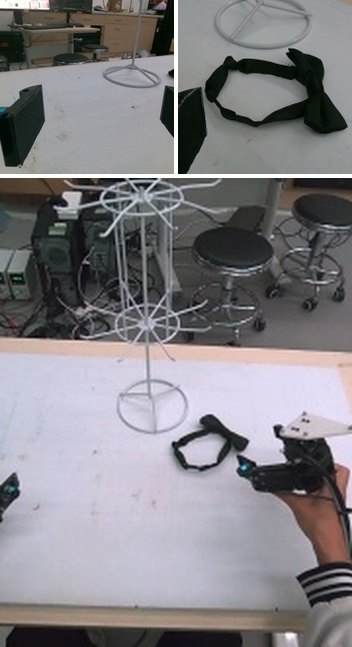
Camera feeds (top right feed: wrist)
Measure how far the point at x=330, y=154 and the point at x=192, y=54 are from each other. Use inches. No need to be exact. 8 in
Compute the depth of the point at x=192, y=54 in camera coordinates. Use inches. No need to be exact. 11 in
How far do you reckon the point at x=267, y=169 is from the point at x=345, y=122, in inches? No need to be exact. 3 in
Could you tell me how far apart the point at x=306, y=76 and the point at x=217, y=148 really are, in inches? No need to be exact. 4 in
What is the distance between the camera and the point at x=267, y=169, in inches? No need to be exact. 7 in
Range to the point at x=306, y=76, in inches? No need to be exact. 9 in
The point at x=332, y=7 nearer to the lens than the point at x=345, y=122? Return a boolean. false
